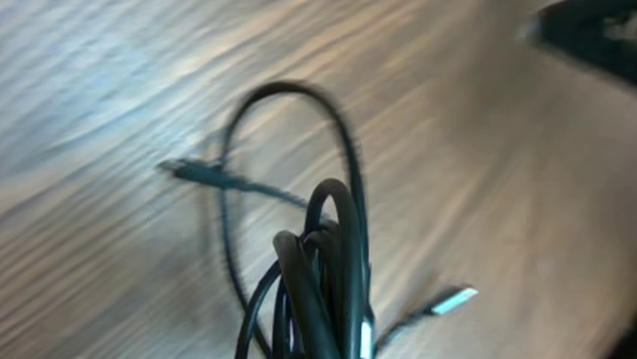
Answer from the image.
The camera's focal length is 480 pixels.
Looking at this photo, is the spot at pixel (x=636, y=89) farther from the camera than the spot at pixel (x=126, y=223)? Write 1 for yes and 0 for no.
0
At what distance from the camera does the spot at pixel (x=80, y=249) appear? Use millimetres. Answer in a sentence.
The range from the camera to the spot at pixel (x=80, y=249) is 227mm.
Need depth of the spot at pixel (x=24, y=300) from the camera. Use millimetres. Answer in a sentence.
Relative to the camera, the spot at pixel (x=24, y=300) sits at a depth of 218mm.
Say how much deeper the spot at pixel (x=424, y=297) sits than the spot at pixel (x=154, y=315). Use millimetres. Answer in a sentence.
Along the optical axis, the spot at pixel (x=424, y=297) lies beyond the spot at pixel (x=154, y=315) by 66mm.
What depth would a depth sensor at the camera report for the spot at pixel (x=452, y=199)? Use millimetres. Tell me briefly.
The spot at pixel (x=452, y=199) sits 315mm from the camera.
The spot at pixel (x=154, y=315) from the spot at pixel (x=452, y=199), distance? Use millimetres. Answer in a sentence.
The 3D distance between the spot at pixel (x=154, y=315) and the spot at pixel (x=452, y=199) comes to 194mm.
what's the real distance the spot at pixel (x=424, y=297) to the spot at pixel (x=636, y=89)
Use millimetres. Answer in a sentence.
The spot at pixel (x=636, y=89) lies at a distance from the spot at pixel (x=424, y=297) of about 168mm.
